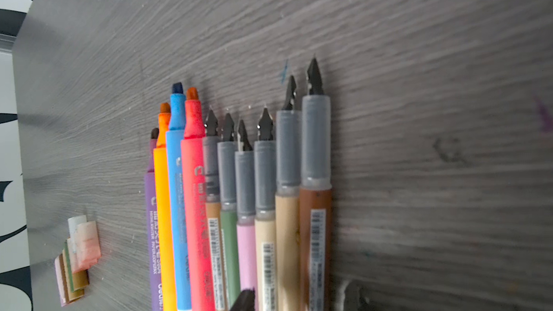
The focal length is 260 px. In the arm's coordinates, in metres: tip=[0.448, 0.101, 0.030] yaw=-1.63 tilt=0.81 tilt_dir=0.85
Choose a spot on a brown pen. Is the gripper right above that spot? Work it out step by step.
Brown pen: at (315, 240)
Where the gripper would land: (309, 295)
Offset right in the image: about 0.002 m
Offset up in the image: about 0.020 m
Image right, in the arm's axes = (cos(yaw), sin(yaw)) = (cos(-1.63), sin(-1.63)) = (-0.059, -0.998)
Image up, in the arm's axes = (-sin(yaw), cos(yaw)) = (0.998, -0.059)
Move = offset right * image right + offset up * image up = 0.002 * (-0.059, -0.998) + 0.020 * (0.998, -0.059) = (0.020, -0.003) m
New position = tip + move = (0.448, 0.101) + (0.020, -0.003) = (0.468, 0.098) m
Distance to move = sqrt(0.020^2 + (-0.003)^2) = 0.02022 m
Lined up (within 0.02 m)? 0.02022 >= 0.02, so no
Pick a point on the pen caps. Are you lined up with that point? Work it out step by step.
Pen caps: at (76, 260)
Where the gripper would land: (309, 295)
Offset right in the image: about -0.306 m
Offset up in the image: about -0.058 m, after correcting for the viewing angle (in raw pixels, the point is above the landing spot)
Image right, in the arm's axes = (cos(yaw), sin(yaw)) = (cos(-1.63), sin(-1.63)) = (-0.059, -0.998)
Image up, in the arm's axes = (-sin(yaw), cos(yaw)) = (0.998, -0.059)
Move = offset right * image right + offset up * image up = -0.306 * (-0.059, -0.998) + (-0.058) * (0.998, -0.059) = (-0.040, 0.309) m
New position = tip + move = (0.448, 0.101) + (-0.040, 0.309) = (0.408, 0.410) m
Distance to move = sqrt((-0.040)^2 + 0.309^2) = 0.312 m
Lined up (within 0.02 m)? 0.312 >= 0.02, so no
